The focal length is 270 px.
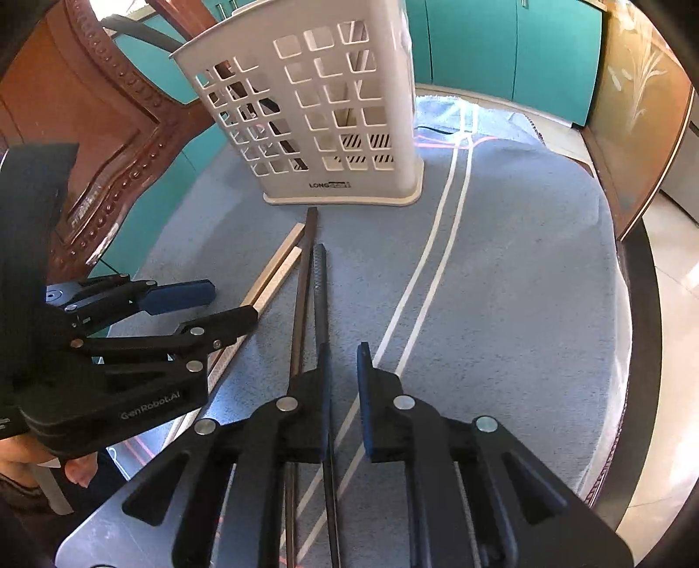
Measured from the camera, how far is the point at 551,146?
770mm

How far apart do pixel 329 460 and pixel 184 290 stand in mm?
132

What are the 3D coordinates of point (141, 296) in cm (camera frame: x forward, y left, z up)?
(13.0, 12.4, -0.8)

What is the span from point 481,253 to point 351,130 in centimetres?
10.2

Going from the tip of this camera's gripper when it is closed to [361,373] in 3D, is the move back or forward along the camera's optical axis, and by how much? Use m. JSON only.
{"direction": "back", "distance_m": 0.029}

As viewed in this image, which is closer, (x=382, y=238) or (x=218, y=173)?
(x=382, y=238)

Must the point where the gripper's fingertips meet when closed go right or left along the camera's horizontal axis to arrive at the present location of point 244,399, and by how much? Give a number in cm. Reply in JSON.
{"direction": "left", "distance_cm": 5.8}

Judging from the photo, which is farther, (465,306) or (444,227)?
(444,227)

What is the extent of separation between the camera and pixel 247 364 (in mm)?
145

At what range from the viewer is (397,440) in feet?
0.225

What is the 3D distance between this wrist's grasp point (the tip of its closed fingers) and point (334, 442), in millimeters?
43

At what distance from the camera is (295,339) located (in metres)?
0.143

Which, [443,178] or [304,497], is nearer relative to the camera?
[304,497]

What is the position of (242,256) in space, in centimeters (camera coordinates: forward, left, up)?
(18.7, 7.5, 2.0)

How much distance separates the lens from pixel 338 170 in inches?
6.53

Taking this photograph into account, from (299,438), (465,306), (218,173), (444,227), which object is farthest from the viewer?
(218,173)

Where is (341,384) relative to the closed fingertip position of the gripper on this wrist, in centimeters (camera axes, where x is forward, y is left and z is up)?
(0.1, 0.3, -1.4)

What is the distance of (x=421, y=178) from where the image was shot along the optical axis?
18.2 cm

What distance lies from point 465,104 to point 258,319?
0.835ft

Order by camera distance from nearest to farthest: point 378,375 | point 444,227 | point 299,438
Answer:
point 299,438 → point 378,375 → point 444,227

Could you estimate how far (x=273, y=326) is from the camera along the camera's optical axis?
154 mm

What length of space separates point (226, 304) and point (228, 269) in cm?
2.8

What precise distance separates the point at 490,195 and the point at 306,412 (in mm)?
169

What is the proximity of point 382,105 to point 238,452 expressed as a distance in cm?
15.9

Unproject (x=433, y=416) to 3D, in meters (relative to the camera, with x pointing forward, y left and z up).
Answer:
(0.071, -0.026, -0.040)

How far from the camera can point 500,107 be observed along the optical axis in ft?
3.053

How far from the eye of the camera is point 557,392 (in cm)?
9.6
